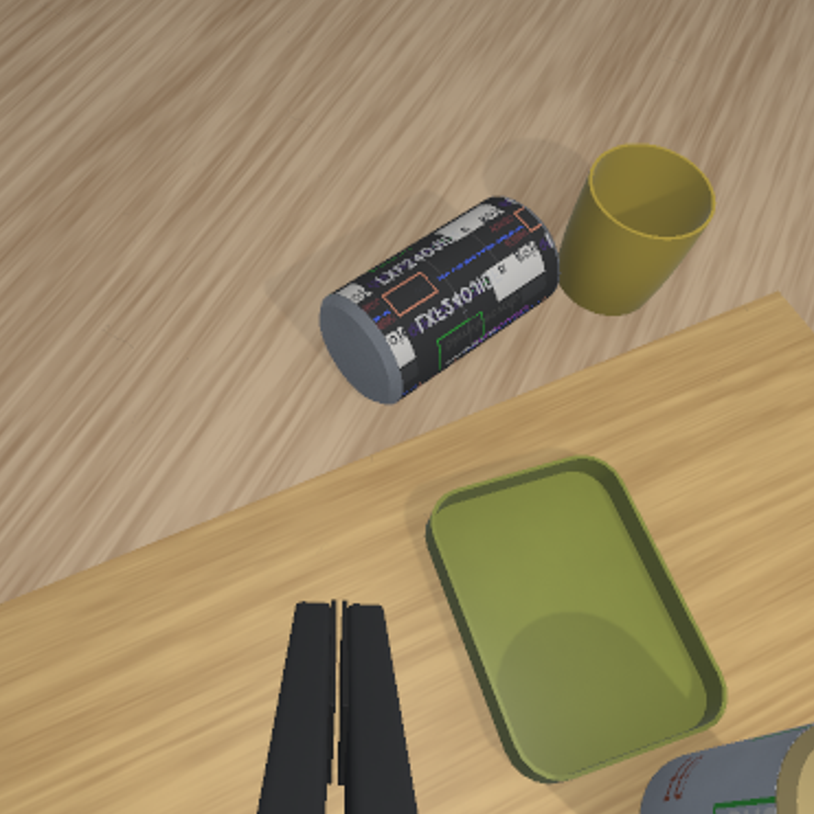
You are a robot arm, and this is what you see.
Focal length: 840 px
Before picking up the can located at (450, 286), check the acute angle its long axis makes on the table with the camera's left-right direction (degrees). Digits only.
41
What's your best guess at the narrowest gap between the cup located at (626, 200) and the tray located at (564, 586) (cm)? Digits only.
10
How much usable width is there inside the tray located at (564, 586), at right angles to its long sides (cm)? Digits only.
10
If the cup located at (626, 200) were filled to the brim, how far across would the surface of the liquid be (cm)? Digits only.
6
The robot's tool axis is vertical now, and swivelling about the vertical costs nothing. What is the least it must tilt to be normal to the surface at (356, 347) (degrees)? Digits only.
90
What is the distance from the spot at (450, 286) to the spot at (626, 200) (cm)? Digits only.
15
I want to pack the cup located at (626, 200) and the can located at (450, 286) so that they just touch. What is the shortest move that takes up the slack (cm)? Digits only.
2
